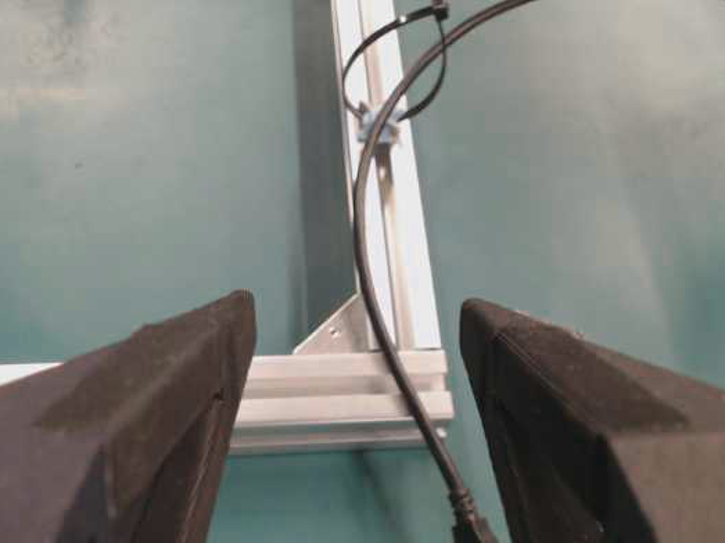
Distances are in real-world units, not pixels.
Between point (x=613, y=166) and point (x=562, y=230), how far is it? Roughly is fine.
2 inches
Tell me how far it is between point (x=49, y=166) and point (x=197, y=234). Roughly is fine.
3 inches
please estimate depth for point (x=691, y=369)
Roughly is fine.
15 inches
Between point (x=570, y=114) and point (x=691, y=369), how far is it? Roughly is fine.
6 inches
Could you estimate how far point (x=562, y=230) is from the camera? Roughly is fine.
17 inches
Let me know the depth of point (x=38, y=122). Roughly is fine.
17 inches
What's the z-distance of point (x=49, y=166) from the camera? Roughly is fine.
17 inches
